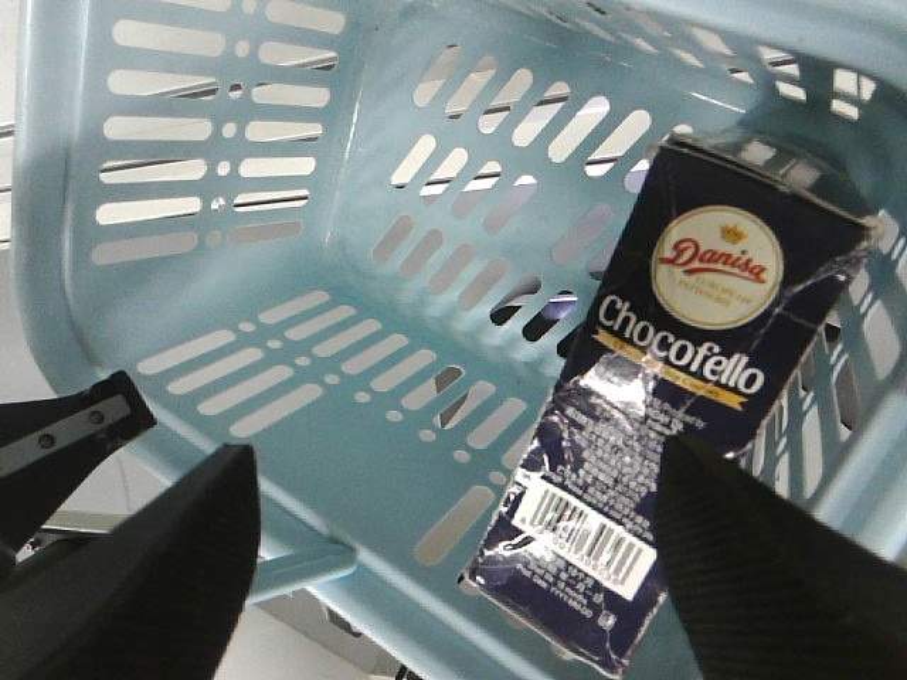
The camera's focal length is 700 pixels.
The side-to-side move that centers the gripper on the light blue basket located at [298, 303] is 7 centimetres left.
Depth-wise, along the approach, the light blue basket located at [298, 303] lies in front of the fingers by 23 centimetres.
